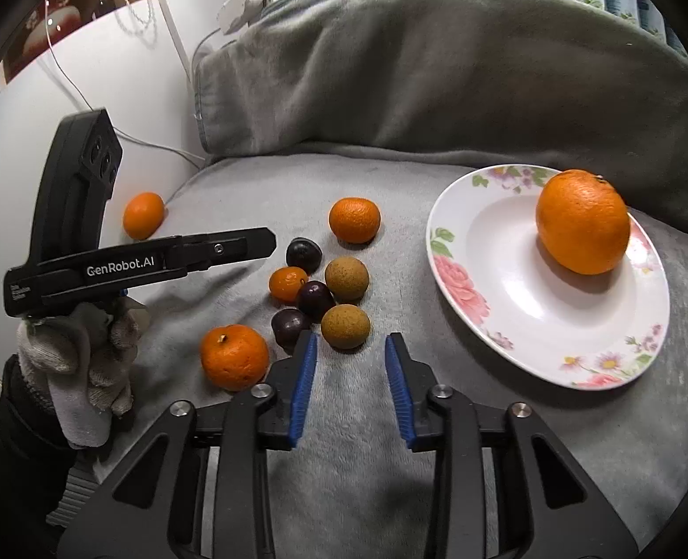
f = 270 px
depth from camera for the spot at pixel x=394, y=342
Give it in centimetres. Roughly 10.8cm
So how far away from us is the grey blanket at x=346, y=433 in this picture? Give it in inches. Roughly 4.6in
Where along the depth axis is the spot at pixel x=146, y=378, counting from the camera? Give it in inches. Roughly 6.4in
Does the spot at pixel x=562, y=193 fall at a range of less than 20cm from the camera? Yes
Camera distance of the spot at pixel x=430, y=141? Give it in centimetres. Roughly 25.2cm
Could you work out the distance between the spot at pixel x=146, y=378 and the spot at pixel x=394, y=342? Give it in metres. Roughly 0.193m
